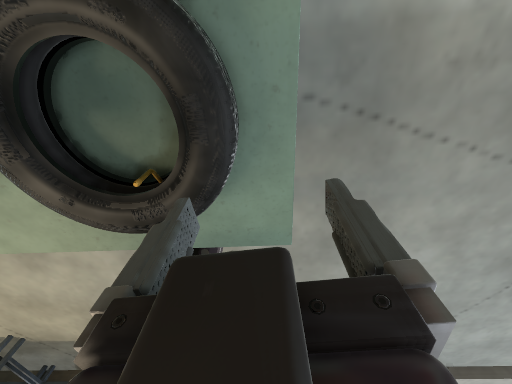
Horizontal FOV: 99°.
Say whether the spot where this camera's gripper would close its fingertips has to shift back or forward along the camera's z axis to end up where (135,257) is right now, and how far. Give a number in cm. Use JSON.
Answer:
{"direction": "back", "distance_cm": 5.1}

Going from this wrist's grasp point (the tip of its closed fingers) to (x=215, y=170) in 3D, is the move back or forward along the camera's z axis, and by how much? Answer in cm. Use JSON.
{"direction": "forward", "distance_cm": 14.5}

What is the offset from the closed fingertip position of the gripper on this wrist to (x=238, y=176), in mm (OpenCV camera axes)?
(-34, -38, 237)

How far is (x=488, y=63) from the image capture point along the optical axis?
102.6 centimetres

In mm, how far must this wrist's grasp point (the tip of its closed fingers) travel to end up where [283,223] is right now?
301

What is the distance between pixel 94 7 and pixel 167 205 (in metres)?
0.24

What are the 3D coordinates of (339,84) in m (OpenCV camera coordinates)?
(0.414, -0.533, 1.078)

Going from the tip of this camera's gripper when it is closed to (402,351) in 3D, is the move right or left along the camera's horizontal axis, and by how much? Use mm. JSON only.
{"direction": "right", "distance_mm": 33}

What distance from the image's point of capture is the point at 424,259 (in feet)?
5.50

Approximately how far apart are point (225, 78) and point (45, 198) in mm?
325

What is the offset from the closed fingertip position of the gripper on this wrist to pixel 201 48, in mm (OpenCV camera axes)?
(-61, -164, 77)

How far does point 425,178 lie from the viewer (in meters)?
1.33

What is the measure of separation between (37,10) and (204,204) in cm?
27.2

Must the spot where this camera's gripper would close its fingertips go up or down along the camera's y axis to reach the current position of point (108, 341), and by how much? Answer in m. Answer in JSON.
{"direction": "down", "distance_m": 0.034}

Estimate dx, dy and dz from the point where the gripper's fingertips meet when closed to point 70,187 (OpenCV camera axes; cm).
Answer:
(-28.2, -1.6, 17.1)

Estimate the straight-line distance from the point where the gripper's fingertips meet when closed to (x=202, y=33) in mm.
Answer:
216

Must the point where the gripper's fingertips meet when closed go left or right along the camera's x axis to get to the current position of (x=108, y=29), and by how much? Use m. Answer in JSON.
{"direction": "left", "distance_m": 0.156}

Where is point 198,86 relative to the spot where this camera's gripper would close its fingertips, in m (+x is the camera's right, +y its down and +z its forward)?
(-0.068, -0.130, 0.092)

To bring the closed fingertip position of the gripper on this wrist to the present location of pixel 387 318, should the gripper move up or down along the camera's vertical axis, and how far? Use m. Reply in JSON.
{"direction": "down", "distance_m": 0.024}

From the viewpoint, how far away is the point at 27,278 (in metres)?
1.85
